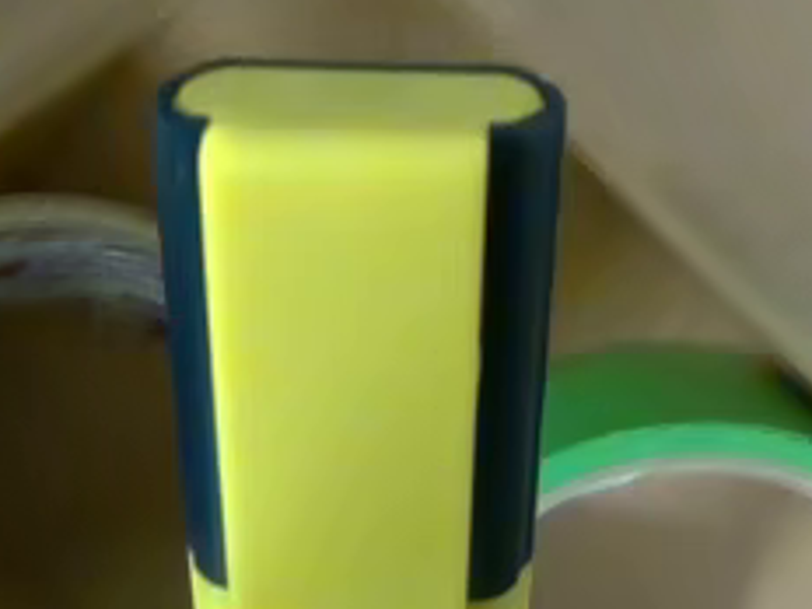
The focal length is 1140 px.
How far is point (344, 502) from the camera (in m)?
0.069
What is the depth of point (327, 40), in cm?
19.7
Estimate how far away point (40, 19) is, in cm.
15.1
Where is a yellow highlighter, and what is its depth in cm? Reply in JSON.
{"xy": [355, 176], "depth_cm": 6.0}
